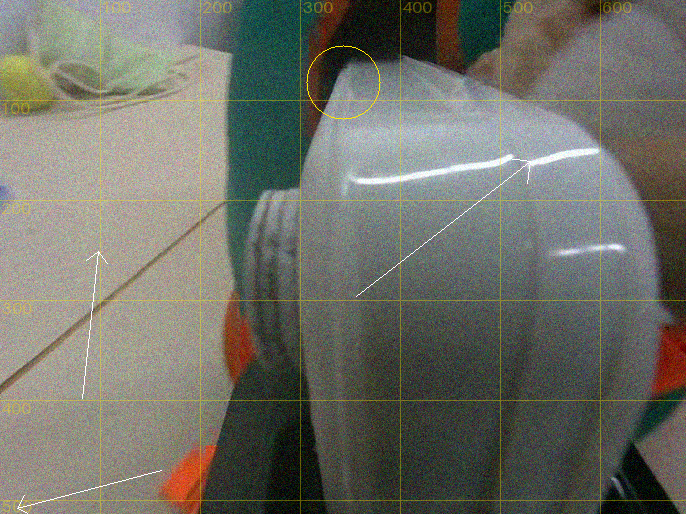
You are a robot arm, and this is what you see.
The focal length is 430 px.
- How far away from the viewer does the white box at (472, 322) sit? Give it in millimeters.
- Somewhere near 52 millimetres.
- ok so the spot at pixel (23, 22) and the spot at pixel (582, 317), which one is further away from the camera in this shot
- The spot at pixel (23, 22).
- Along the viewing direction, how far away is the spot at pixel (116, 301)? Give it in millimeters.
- The camera is 279 millimetres from the spot at pixel (116, 301).
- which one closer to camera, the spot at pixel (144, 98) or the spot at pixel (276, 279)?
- The spot at pixel (276, 279) is closest.
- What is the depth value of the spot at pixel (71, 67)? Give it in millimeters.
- The camera is 533 millimetres from the spot at pixel (71, 67).
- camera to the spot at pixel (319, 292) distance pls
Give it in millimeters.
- Its depth is about 55 millimetres.
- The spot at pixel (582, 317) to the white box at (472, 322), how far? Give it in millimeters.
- Just about 15 millimetres.
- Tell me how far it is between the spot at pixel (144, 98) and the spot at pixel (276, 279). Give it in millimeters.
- approx 569 millimetres
